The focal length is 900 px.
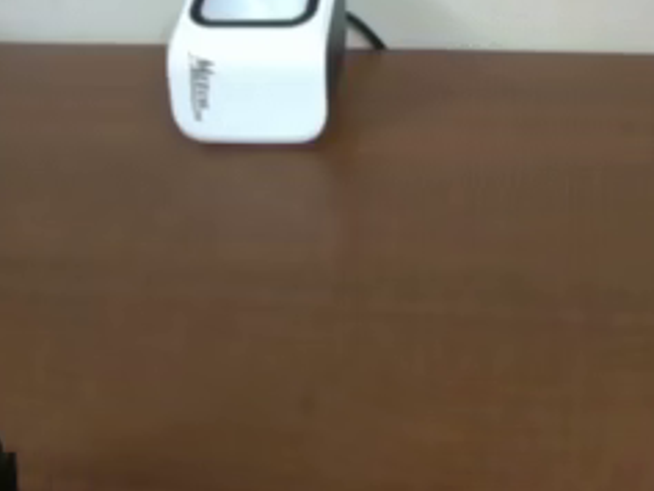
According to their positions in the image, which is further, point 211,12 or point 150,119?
point 150,119

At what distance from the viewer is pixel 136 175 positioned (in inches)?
19.91

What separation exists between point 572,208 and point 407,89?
0.552 feet

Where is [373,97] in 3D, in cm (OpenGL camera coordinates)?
(3.0, 9.4, -56.1)

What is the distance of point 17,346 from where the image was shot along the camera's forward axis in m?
0.397

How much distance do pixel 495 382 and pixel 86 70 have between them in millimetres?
405

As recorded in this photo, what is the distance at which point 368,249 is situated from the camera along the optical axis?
1.405 feet

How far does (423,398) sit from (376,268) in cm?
8.5

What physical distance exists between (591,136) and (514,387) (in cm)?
20.8

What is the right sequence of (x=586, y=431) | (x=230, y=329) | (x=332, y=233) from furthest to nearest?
(x=332, y=233)
(x=230, y=329)
(x=586, y=431)

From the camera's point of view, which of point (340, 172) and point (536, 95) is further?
point (536, 95)

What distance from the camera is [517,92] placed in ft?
1.815

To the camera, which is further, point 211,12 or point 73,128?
point 73,128

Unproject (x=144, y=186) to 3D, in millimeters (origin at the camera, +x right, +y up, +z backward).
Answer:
(-96, 33, -496)

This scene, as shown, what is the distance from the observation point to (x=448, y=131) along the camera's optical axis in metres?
0.518

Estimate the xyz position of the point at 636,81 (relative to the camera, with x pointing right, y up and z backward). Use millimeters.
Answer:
(201, 106, -555)

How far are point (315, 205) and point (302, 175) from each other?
3.2 cm

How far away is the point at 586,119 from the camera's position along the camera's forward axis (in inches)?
20.25

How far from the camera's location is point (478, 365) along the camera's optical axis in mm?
357

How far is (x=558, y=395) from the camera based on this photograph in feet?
1.109

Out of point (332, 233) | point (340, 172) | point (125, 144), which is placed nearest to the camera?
point (332, 233)

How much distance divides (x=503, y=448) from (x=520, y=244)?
12.6 centimetres

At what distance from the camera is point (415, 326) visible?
1.246 ft
